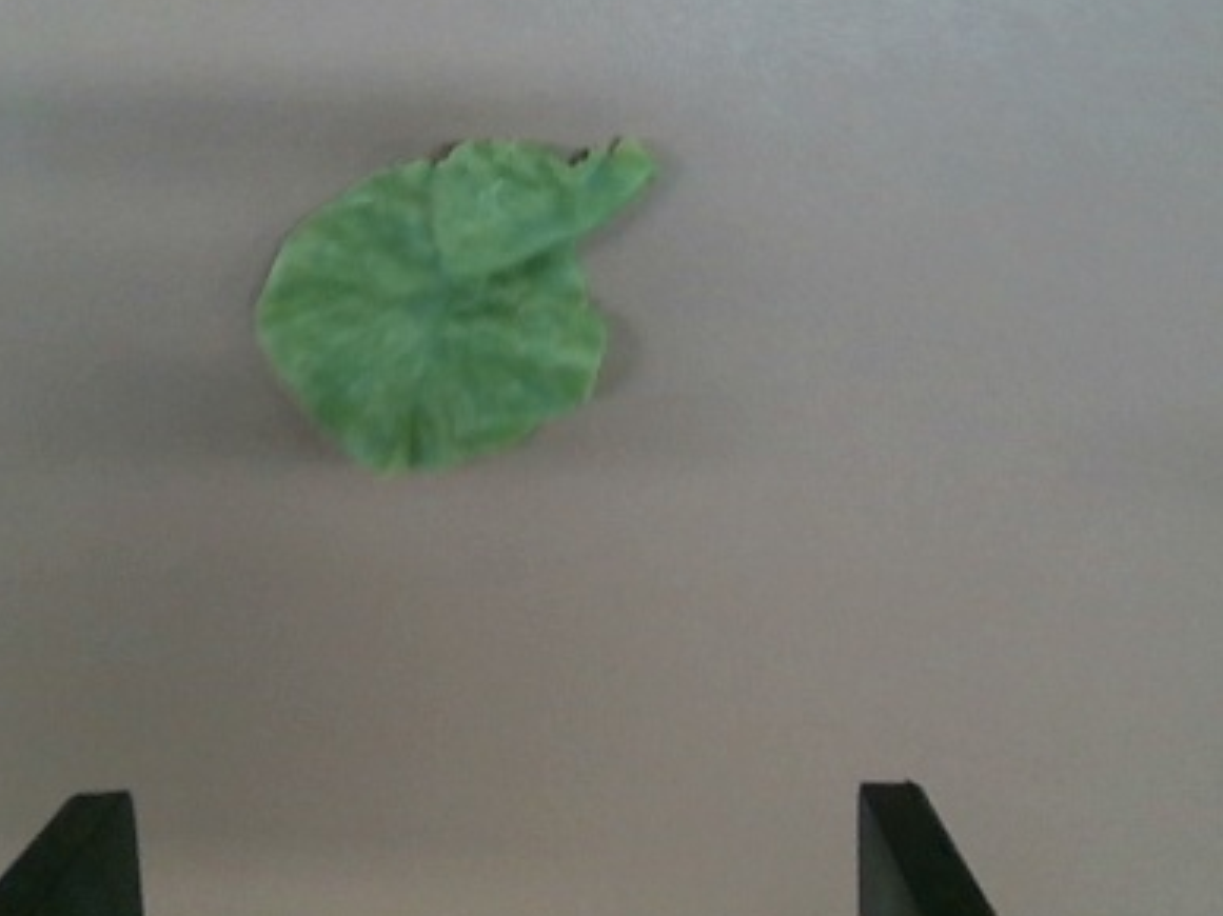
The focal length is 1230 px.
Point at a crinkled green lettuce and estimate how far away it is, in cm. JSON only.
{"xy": [437, 304], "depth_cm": 41.3}
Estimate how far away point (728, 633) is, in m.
0.45
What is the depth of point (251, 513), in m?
0.44
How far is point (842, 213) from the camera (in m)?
0.40
